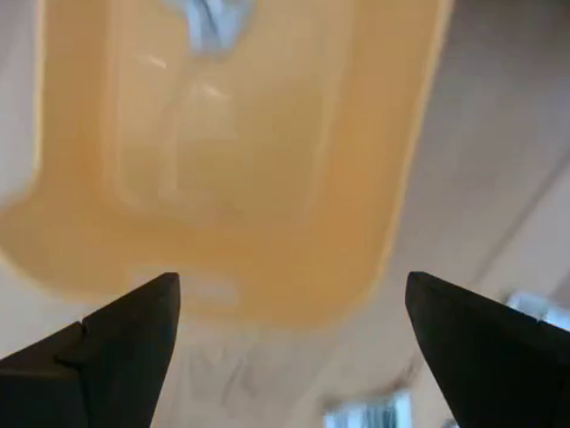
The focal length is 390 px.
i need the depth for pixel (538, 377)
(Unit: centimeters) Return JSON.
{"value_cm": 6.5}
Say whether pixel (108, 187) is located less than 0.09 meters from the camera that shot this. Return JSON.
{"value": false}
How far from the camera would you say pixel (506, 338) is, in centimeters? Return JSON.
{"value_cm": 7.2}
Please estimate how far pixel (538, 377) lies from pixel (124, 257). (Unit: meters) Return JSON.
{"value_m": 0.164}
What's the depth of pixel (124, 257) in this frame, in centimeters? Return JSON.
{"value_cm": 17.9}
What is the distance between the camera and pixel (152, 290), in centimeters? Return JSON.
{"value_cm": 9.0}
